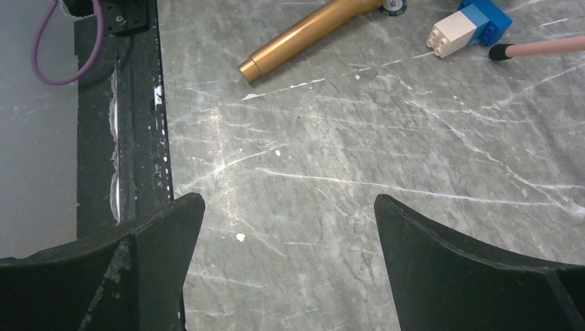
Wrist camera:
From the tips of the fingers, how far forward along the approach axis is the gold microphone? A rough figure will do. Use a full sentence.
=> Ignoring sideways offset, the gold microphone is ahead of the fingertips along the tool axis by 285 millimeters.
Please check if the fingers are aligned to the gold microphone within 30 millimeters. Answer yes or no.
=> No.
